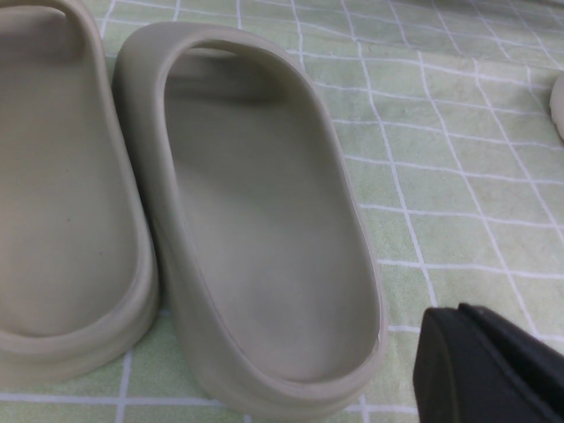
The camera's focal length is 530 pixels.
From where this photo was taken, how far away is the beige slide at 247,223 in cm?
The depth is 25.8 centimetres.
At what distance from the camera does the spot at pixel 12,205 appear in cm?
It's roughly 23.4 centimetres from the lens.
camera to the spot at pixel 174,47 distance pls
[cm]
Maybe 23.7 centimetres.
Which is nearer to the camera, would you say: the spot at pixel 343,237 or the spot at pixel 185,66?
Should be the spot at pixel 343,237.
